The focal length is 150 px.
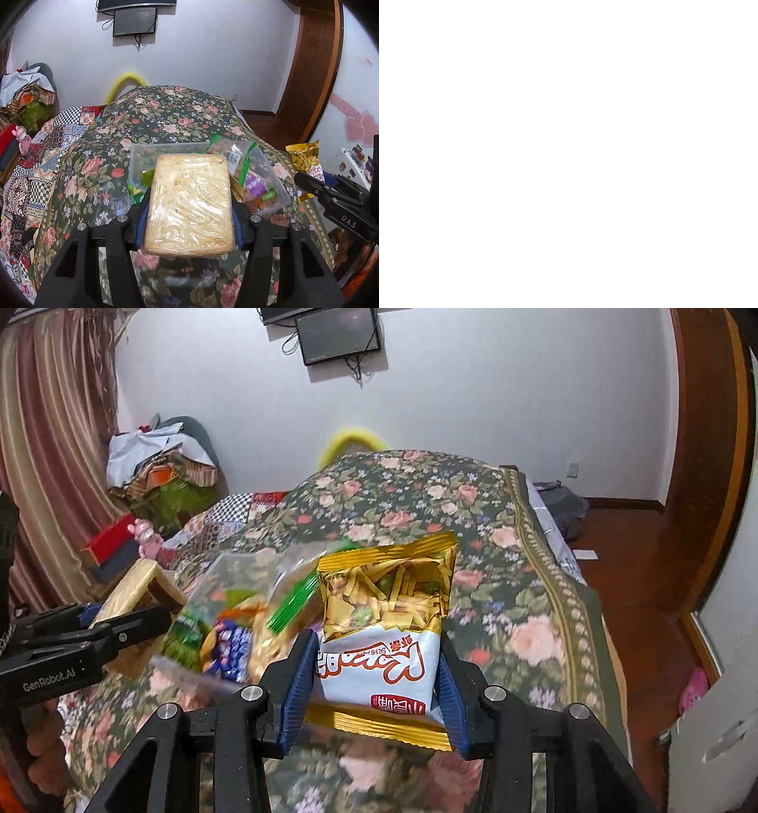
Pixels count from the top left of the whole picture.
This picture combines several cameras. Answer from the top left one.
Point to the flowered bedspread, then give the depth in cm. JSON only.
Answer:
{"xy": [166, 118], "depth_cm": 53.9}

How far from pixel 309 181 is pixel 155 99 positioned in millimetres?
621

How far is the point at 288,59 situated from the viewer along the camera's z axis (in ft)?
4.772

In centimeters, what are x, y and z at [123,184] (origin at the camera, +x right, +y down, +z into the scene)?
(-13.0, 6.1, 26.0)

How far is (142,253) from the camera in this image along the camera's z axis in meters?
0.179

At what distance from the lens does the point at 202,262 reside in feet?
0.584

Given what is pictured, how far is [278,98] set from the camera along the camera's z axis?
6.181ft

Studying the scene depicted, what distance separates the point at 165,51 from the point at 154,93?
897 millimetres

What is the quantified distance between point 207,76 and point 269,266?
1.698 m

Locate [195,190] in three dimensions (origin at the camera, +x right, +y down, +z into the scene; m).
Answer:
(0.003, 0.024, 0.093)

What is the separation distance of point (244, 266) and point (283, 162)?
297 mm

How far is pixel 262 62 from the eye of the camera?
4.768ft

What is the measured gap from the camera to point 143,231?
0.243ft

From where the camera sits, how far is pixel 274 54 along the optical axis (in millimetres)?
1386

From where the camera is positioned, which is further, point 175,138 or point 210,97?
point 210,97

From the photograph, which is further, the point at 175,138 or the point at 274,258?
the point at 175,138

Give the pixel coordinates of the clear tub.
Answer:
(282,189)

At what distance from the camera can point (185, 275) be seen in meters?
0.158

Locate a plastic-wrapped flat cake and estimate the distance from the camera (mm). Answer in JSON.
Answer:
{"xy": [189, 201], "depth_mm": 89}

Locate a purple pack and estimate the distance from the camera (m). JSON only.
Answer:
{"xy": [255, 187], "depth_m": 0.187}

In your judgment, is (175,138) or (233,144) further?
(175,138)
